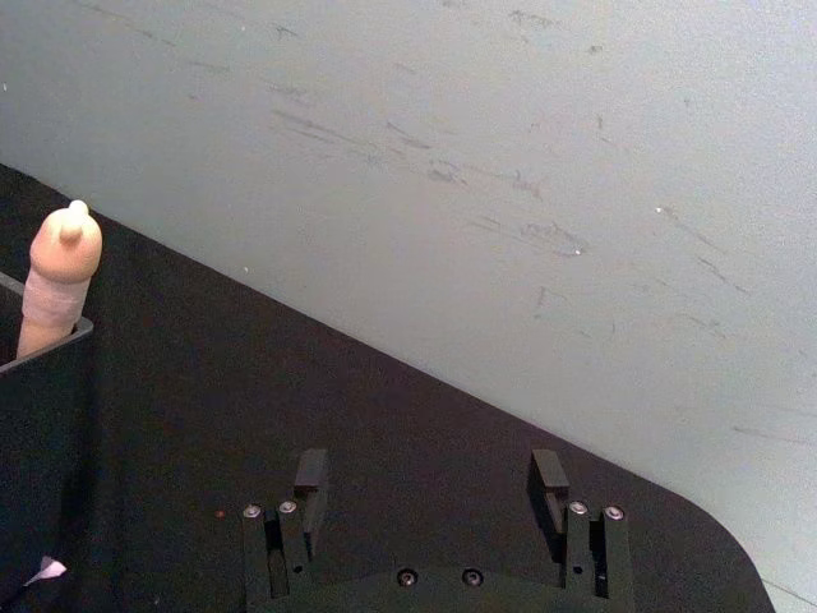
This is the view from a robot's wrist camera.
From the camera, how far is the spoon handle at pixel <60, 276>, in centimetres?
14.3 centimetres
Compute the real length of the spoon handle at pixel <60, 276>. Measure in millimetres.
46 millimetres
